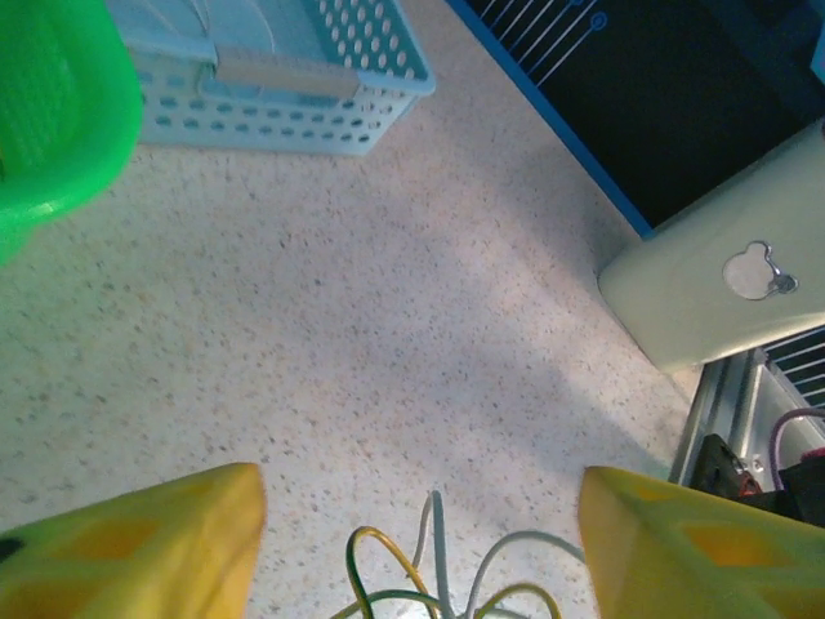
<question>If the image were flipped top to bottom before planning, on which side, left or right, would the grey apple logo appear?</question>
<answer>Right.</answer>
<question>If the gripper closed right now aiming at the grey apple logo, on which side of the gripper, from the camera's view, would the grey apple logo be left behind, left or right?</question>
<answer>Right.</answer>
